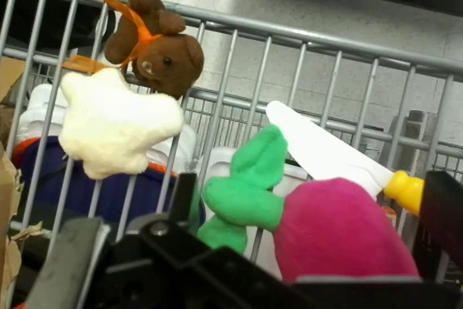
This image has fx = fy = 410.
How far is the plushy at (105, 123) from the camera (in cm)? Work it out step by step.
True size ~ 6.2 cm
Endpoints: (63, 123), (182, 123)
Size in pixels = 182 - 63 = 119 px
Distance = focal length * true size / size in pixels = 410 * 6.2 / 119 = 21.4 cm
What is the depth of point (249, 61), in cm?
95.5
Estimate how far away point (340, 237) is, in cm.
19.4
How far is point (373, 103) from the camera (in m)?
0.935
